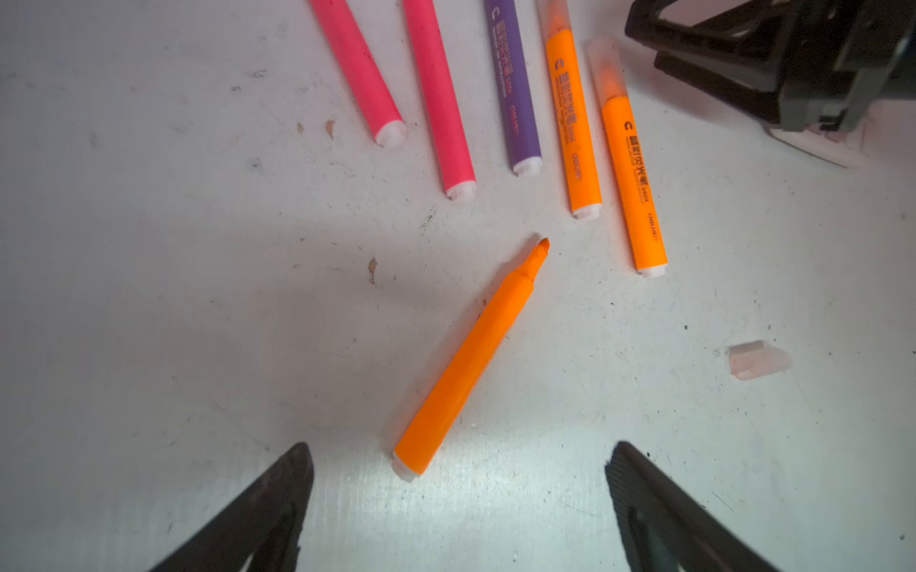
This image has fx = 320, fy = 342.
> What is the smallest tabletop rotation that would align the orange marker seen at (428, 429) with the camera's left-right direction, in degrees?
53
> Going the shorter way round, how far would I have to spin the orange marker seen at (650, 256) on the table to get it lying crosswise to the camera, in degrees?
84
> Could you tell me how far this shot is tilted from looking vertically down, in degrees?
18
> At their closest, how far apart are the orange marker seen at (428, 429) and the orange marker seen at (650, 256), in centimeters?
5.6
